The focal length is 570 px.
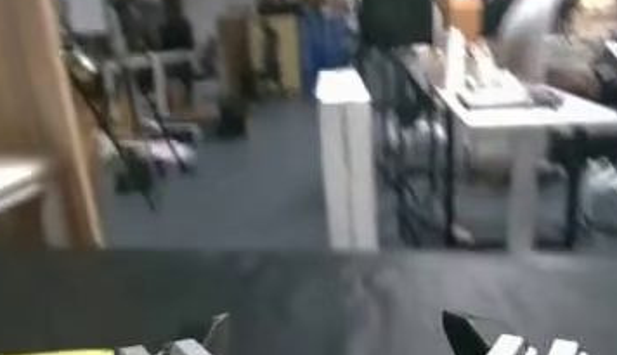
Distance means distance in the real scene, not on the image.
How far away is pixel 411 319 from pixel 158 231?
2745 mm

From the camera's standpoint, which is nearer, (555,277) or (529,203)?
(555,277)

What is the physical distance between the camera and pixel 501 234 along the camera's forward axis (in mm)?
2744

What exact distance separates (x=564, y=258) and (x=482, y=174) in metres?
3.189

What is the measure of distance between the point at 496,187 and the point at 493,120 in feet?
7.109

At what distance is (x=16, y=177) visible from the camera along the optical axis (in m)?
1.218

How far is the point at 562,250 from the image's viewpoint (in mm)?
2400

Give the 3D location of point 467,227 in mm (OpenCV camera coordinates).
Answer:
(794, 252, 2844)

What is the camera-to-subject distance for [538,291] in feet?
1.821

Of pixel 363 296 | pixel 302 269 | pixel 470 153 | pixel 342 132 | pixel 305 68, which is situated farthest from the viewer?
pixel 305 68

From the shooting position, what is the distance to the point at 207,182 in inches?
156.15

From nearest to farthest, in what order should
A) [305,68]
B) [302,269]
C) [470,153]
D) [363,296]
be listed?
[363,296] < [302,269] < [470,153] < [305,68]

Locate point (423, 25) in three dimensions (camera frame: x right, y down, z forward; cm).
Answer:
(42.9, -56.6, 213.1)

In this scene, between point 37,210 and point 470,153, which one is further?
point 470,153

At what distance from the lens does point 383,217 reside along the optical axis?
306.3 cm

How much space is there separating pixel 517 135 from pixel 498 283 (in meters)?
0.960

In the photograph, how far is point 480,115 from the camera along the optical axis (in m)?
1.410

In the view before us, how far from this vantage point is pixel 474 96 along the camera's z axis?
164.7 centimetres

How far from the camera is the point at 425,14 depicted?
83.52 inches

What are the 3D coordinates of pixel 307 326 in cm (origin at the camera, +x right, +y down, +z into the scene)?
(-0.1, 13.8, 52.4)

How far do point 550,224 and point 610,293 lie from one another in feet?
7.903

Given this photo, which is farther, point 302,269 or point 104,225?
point 104,225

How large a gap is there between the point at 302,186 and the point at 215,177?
0.694 m
